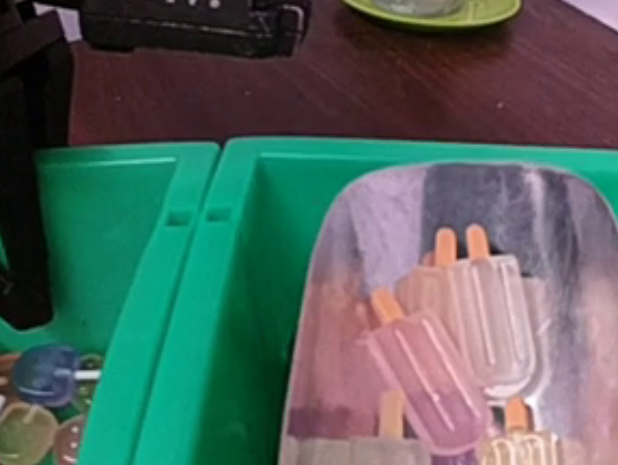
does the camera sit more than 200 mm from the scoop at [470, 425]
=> No.
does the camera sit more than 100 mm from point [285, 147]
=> Yes.
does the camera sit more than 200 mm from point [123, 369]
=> No.
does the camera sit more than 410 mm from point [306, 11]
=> No.
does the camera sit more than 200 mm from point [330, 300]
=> No.
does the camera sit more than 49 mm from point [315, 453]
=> Yes.
